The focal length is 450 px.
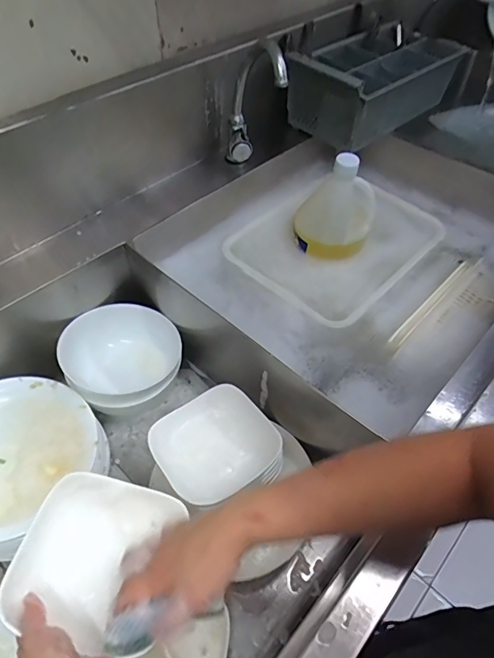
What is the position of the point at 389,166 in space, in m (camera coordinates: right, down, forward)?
(0.298, -0.340, 0.932)

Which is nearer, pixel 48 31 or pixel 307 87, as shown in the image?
pixel 48 31

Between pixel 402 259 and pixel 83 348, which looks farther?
pixel 402 259

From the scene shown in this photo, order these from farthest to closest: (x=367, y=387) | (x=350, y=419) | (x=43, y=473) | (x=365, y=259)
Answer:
1. (x=365, y=259)
2. (x=367, y=387)
3. (x=43, y=473)
4. (x=350, y=419)

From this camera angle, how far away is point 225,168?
87.6 cm

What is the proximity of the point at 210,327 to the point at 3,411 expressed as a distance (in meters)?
0.32

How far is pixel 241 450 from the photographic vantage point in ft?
1.96

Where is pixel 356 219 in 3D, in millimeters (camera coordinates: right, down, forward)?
(201, -201, 815)

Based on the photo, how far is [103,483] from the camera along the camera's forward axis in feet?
1.55

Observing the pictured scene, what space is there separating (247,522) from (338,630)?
0.11 meters

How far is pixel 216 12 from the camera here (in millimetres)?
767

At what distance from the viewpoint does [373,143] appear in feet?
3.00

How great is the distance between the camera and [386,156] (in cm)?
92.6

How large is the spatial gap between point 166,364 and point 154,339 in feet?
0.16

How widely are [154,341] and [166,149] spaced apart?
1.139 feet

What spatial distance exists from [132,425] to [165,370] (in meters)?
0.10

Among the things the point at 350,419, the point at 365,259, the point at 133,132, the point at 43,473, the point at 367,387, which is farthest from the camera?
the point at 365,259

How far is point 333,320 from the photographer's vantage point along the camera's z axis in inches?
29.68

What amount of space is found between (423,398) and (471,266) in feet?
1.02

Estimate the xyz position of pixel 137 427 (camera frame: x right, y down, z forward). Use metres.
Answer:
(-0.177, 0.161, 0.725)

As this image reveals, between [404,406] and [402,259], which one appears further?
[402,259]

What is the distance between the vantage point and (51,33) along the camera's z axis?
600mm

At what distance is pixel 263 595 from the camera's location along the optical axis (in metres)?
0.58
